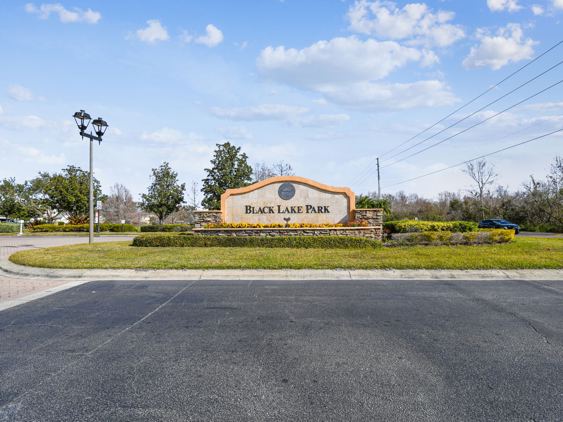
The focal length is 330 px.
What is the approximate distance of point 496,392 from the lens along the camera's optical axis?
9.60ft

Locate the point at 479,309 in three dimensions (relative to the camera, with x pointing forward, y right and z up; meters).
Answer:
(5.54, 3.27, -1.62)

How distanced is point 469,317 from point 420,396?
8.92ft

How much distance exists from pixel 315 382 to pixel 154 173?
36573 millimetres

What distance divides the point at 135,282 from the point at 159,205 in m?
29.2

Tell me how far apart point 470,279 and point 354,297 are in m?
3.67

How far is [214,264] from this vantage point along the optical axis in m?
9.63

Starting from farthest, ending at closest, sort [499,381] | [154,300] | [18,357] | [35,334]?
[154,300]
[35,334]
[18,357]
[499,381]

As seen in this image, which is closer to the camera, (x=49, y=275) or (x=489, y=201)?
(x=49, y=275)

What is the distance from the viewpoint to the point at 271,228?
50.7ft

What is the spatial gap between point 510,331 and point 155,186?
35.7 m

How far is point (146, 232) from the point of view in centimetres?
3221

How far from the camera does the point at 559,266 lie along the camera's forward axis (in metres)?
9.19

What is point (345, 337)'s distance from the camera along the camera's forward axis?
14.0 feet

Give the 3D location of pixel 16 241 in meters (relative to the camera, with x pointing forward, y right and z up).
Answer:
(20.87, -16.56, -1.90)

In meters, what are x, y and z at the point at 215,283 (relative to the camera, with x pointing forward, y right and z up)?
(7.85, -1.54, -1.69)

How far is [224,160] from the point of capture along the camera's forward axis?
1209 inches

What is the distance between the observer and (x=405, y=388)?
3.01 meters

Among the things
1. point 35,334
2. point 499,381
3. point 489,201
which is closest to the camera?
point 499,381

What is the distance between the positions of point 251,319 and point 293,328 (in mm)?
733

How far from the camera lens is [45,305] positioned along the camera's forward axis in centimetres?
589

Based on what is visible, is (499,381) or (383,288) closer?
(499,381)

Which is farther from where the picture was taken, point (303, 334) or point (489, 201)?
point (489, 201)
